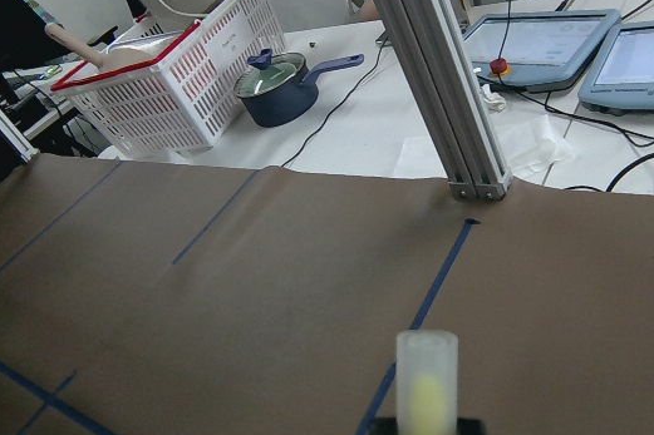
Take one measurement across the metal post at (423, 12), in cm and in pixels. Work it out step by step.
Physical size: about 6.4 cm
Edges: (387, 28), (450, 2)
Size in the image = sqrt((450 - 387)^2 + (28 - 2)^2) = 68 px
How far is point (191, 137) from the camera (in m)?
1.25
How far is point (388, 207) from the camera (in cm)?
70.8
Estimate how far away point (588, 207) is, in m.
0.58
